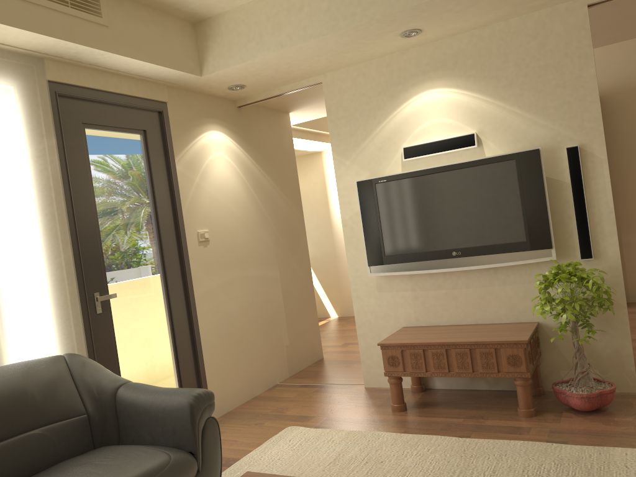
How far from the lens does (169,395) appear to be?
273 centimetres

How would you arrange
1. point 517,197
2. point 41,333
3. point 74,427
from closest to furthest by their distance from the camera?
point 74,427 < point 41,333 < point 517,197

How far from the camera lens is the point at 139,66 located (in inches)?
146

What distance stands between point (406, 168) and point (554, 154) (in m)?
1.05

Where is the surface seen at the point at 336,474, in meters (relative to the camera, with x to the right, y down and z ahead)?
(0.10, 1.29, 3.01)

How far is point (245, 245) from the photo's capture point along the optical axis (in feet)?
15.9

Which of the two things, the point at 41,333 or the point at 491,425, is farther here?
the point at 491,425

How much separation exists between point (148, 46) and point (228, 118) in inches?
48.8

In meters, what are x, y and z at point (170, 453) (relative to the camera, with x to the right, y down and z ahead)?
(-0.67, 0.98, 2.52)

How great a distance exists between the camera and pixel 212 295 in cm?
441

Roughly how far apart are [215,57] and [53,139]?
134 cm

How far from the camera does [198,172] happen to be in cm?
443

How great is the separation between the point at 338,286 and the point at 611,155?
3.99 m

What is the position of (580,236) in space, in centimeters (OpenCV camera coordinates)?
(174, -1, 366)

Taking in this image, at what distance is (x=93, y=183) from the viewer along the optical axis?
11.8 ft

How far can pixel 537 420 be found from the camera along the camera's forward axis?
339 cm

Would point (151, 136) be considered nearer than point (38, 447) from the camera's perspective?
No

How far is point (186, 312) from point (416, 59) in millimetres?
2574

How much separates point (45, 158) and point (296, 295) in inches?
112

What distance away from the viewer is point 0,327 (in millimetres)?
2897

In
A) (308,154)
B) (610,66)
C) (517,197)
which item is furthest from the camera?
(308,154)

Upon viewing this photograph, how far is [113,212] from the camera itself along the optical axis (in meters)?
3.71

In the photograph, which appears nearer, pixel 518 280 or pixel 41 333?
pixel 41 333
